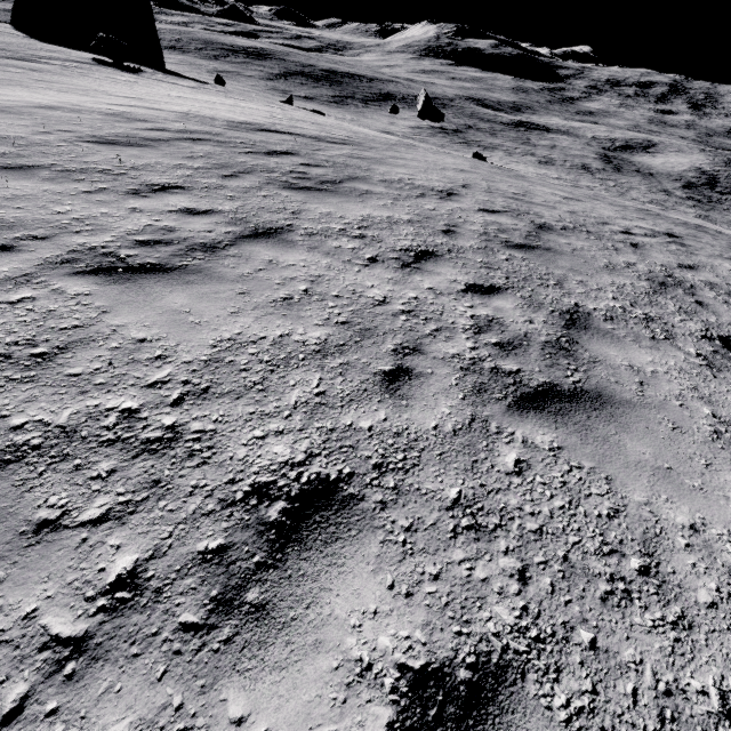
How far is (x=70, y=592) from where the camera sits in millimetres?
1571

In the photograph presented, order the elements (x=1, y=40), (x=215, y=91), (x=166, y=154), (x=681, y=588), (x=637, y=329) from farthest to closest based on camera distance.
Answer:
(x=1, y=40)
(x=215, y=91)
(x=166, y=154)
(x=637, y=329)
(x=681, y=588)

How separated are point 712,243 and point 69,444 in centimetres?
1520

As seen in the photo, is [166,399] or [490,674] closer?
[490,674]

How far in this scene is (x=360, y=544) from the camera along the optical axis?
1.93 meters

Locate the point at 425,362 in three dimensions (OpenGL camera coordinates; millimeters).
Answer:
(533, 25, -3248)

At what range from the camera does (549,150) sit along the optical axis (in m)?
63.0

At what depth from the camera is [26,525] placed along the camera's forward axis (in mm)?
1739

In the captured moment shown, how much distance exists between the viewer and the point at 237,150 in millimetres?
8406

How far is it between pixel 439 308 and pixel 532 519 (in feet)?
7.88

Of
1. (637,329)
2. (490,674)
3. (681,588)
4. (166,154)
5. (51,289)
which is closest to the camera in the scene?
(490,674)

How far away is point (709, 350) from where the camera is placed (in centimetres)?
450

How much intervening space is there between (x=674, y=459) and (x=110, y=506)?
3854 mm

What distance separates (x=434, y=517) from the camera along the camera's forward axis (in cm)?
212

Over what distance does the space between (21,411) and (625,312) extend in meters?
6.30

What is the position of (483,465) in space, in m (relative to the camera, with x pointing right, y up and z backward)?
(0.80, -0.68, -2.48)

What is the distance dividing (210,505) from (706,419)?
165 inches

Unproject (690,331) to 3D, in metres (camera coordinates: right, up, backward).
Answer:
(4.30, 0.45, -4.84)

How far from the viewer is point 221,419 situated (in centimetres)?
240

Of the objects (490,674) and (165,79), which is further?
(165,79)

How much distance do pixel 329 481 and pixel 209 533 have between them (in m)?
0.68

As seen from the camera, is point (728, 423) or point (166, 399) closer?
point (166, 399)

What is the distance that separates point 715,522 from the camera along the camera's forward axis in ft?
8.07
